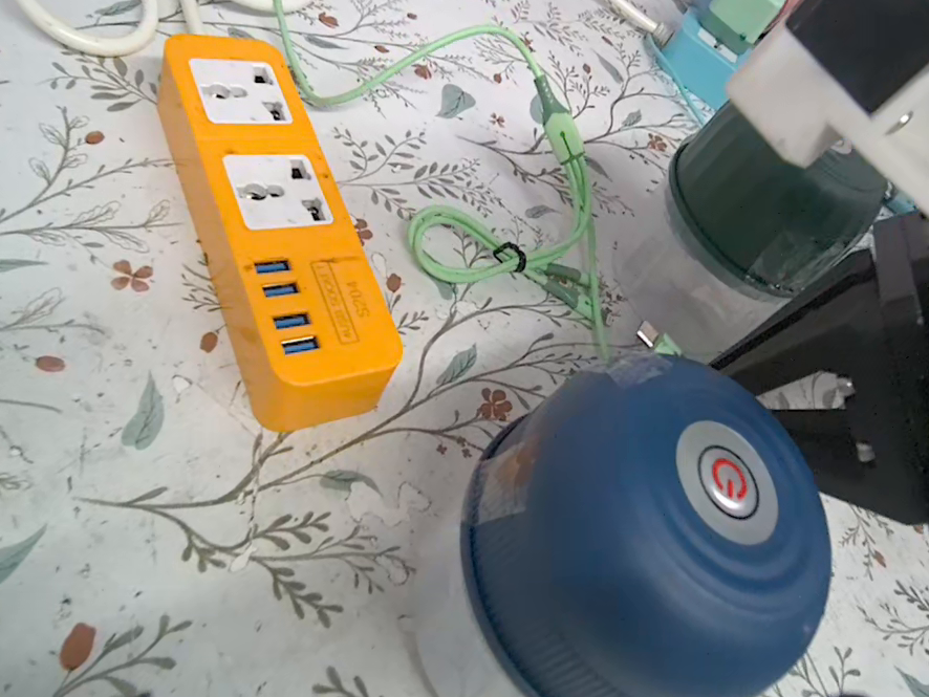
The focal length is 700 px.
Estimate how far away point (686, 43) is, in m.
0.50
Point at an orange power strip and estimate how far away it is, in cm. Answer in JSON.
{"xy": [312, 330], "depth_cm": 23.7}
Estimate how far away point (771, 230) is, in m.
0.30
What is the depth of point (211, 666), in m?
0.20
